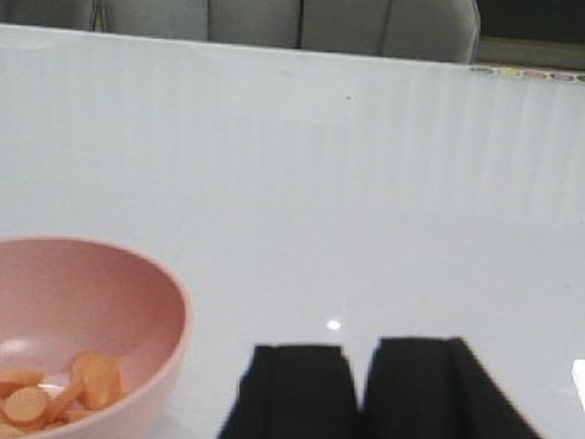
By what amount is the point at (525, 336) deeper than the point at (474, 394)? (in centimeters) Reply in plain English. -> The point at (525, 336) sits 34.4 centimeters further back.
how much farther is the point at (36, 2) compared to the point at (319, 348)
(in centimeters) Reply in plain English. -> Looks like 97.0 centimeters.
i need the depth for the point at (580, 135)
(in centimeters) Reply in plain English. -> Estimated at 70.1 centimeters.
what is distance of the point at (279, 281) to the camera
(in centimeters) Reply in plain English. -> Estimated at 47.4 centimeters.
